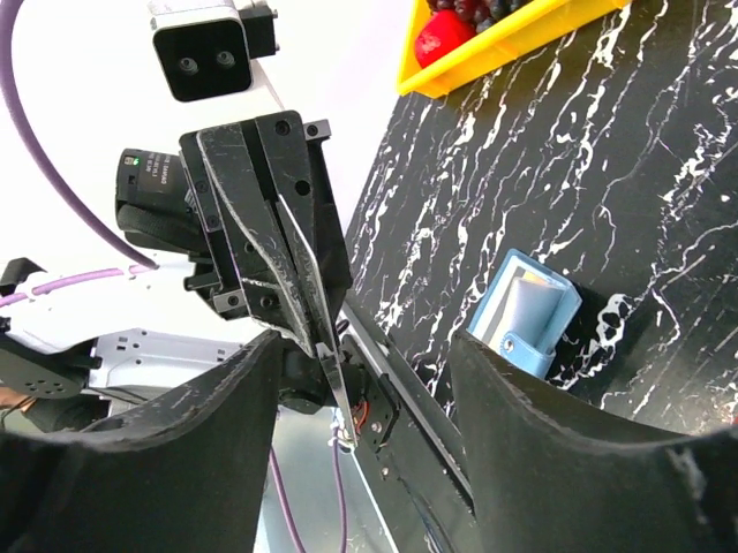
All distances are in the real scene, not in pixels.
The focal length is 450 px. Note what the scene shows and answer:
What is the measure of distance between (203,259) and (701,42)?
399 mm

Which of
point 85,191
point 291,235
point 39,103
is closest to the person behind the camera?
point 291,235

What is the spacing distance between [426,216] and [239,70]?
405 millimetres

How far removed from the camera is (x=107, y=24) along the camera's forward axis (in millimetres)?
619

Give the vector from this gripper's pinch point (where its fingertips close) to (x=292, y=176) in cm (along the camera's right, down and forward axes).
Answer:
(-3.7, -6.9, 6.6)

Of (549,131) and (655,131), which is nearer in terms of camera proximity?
(655,131)

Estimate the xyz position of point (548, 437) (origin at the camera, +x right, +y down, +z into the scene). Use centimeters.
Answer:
(2.5, 2.2, 6.5)

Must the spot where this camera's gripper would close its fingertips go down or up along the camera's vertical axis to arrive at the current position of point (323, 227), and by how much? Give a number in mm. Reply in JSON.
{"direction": "up", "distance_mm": 49}

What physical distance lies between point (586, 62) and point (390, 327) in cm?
38.3

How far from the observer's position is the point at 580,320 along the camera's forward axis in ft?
1.217

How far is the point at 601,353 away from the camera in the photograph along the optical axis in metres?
0.348

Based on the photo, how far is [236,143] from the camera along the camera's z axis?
0.215 m

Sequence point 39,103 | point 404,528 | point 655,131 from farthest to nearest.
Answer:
1. point 39,103
2. point 404,528
3. point 655,131

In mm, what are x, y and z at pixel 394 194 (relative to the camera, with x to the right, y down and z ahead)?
(33, -135, 698)

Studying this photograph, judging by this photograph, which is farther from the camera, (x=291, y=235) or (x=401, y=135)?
(x=401, y=135)

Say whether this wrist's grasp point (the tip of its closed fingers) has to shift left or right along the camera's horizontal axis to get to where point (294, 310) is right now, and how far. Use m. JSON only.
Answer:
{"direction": "left", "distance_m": 0.030}

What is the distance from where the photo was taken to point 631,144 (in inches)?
14.30

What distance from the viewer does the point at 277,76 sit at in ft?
2.360

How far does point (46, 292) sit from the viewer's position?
0.382 m

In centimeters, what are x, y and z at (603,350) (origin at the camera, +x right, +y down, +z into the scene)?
(17.8, 5.4, 34.7)

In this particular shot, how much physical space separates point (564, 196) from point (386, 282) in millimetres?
306

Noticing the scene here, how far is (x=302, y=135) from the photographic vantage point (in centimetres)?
22.1

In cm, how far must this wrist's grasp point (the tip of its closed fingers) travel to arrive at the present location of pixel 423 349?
40.9

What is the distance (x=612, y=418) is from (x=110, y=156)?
2.561 ft

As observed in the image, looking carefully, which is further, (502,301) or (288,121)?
(502,301)

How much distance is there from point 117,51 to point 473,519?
747mm

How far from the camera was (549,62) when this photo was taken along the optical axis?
1.522ft
